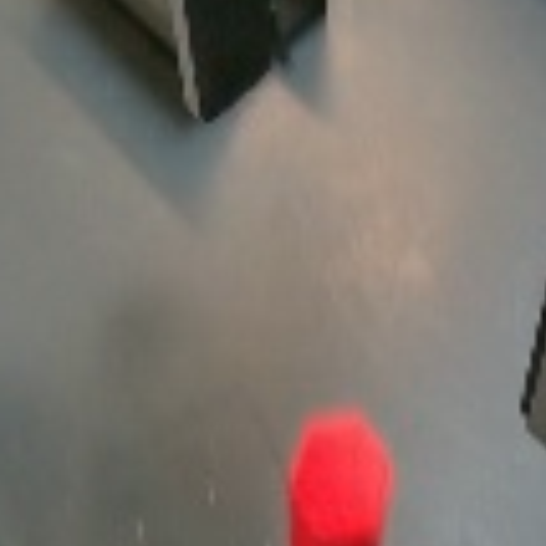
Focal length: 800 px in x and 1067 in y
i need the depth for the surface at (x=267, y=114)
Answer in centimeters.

36.2

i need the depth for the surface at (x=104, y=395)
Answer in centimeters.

29.5

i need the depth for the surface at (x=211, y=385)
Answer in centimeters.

29.7

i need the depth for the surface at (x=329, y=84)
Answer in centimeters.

37.1

